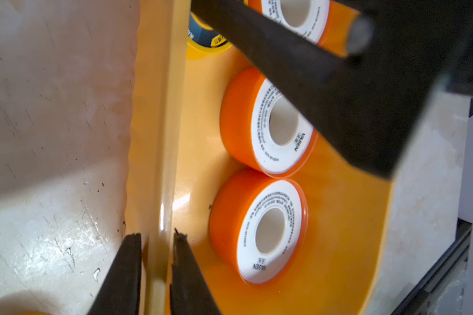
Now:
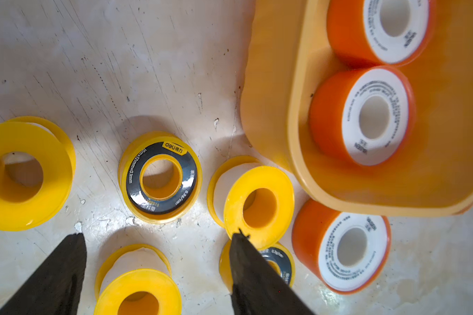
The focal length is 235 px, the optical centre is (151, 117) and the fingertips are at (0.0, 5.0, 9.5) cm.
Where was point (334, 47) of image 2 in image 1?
[230, 151]
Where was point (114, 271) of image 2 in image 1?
out of view
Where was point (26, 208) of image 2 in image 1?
out of view
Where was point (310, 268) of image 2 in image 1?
out of view
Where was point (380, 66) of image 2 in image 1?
[274, 179]
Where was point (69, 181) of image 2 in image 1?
out of view
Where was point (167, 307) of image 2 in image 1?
out of view
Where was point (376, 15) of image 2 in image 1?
[266, 128]
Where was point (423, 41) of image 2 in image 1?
[311, 141]
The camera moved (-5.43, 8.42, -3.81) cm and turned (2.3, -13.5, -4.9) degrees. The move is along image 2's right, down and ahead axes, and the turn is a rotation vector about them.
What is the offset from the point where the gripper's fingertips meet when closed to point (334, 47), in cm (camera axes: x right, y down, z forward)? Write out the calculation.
In image 1: (230, 151)
Lens distortion: small
Without the rotation = (230, 151) rotated by (-2.3, 13.5, 4.9) degrees = (295, 175)
Shift in y = 175 - 47 = 128 px
Pixels from centre = 175 - 117 = 58 px
Depth = (focal length * move down - pixels from centre * move ahead) / shift = (235 * 8.42 - 58 * (-3.81)) / 128 = (1978.7 - (-220.98)) / 128 = 2199.68 / 128 = 17.2 cm
Right of the camera: about 13.5 cm
Down from the camera: about -4.8 cm
From the fingertips = (right, down, depth) - fingertips = (13.5, -4.8, 17.2) - (0.0, 5.0, 9.5) = (13.5, -9.8, 7.7) cm
Between the fingers? no
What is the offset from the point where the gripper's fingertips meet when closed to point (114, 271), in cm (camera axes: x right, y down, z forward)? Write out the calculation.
In image 1: out of view, so can't triangulate
Depth: about 15.3 cm
Right of the camera: about -2.4 cm
Down from the camera: about 9.4 cm
From the fingertips = (right, down, depth) - fingertips = (-2.4, 9.4, 15.3) - (0.0, 5.0, 9.5) = (-2.4, 4.4, 5.8) cm
Between the fingers? no
